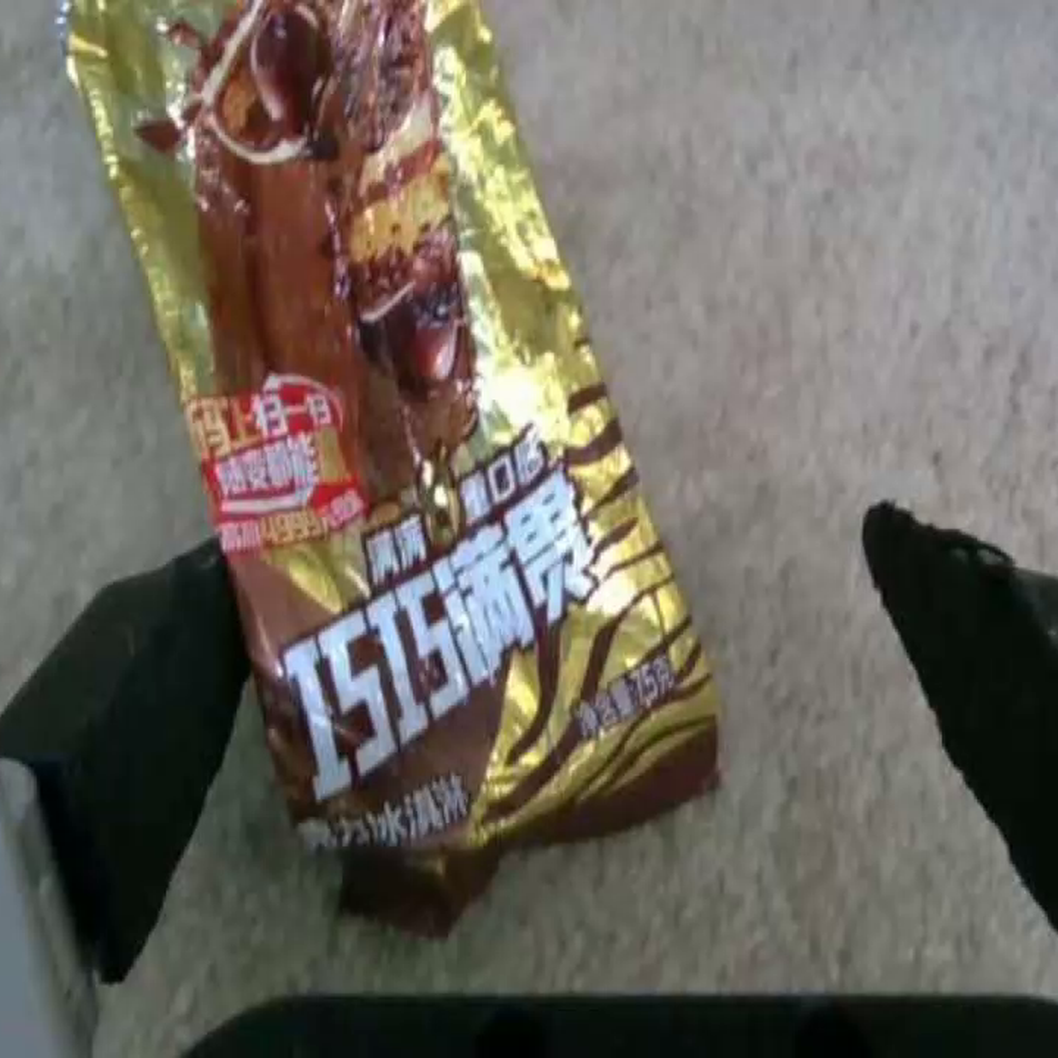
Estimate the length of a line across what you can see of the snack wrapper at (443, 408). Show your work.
Real span ≈ 6.2 cm
Opposite edges: (204, 480), (597, 363)
Apparent span = √((597 - 204)² + (480 - 363)²) = 410 px
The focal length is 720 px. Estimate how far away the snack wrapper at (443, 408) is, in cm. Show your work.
Depth = focal length × real span / apparent span = 720 × 6.2 / 410 = 10.9 cm
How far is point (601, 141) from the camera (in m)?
0.144
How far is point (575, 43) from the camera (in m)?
0.147
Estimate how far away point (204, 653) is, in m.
0.095
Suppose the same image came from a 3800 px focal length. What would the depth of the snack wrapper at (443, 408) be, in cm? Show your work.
Depth = focal length × real span / apparent span = 3800 × 6.2 / 410 = 57.5 cm
